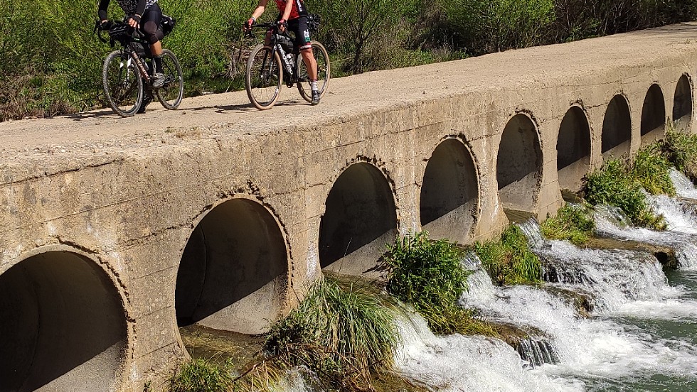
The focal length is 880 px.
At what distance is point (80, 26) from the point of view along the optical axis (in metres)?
15.4

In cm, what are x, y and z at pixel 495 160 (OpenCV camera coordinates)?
(215, -52, 1273)

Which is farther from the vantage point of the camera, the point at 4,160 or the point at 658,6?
the point at 658,6

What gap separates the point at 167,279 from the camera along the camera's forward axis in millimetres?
7680

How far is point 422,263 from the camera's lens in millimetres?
10722

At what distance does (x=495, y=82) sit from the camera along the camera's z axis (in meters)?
13.6

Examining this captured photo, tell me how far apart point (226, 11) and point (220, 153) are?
14087 millimetres

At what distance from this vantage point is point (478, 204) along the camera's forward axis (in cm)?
1249

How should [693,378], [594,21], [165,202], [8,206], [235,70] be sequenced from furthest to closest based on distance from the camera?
[594,21] → [235,70] → [693,378] → [165,202] → [8,206]

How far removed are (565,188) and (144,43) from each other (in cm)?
875

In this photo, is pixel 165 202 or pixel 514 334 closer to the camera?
pixel 165 202

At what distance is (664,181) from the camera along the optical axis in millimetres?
16958

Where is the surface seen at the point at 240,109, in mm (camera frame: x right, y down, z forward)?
(-1356, -1085, 11087)

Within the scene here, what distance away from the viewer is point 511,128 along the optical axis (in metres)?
14.1

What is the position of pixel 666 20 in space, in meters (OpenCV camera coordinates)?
(10.94, -6.04, 29.62)

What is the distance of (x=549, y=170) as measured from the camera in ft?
46.5

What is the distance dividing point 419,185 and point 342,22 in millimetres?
12868

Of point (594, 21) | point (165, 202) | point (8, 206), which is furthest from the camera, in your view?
point (594, 21)

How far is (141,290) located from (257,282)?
2.13 metres

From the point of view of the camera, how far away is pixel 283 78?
11.1m

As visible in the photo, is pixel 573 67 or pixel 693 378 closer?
pixel 693 378

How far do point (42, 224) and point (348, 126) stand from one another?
13.2ft

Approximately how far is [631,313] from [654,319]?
33 centimetres
